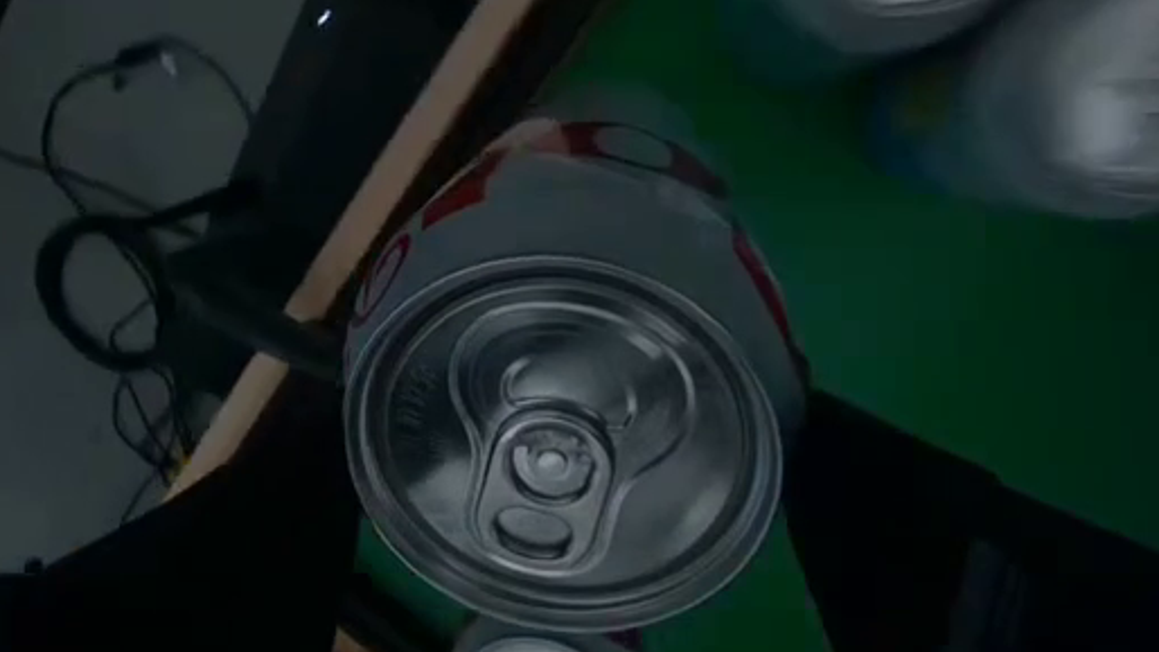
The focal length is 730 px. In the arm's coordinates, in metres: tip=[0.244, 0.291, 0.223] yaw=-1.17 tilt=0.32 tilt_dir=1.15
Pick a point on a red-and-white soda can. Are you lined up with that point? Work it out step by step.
Red-and-white soda can: at (560, 441)
Where the gripper would land: (553, 428)
Offset right in the picture ≈ 0.003 m
Offset up in the picture ≈ 0.002 m
Picture right, in the arm's axes = (cos(yaw), sin(yaw)) = (cos(-1.17), sin(-1.17)) = (0.390, -0.921)
Picture up, in the arm's axes = (-sin(yaw), cos(yaw)) = (0.921, 0.390)
Move = offset right · picture right + offset up · picture up = 0.003 · (0.390, -0.921) + 0.002 · (0.921, 0.390) = (0.003, -0.002) m
Goal = tip + move = (0.244, 0.291) + (0.003, -0.002) = (0.247, 0.289) m
Length of the move = √(0.003² + (-0.002)²) = 0.004 m
Lined up (within 0.02 m)? 0.004 < 0.02, so yes
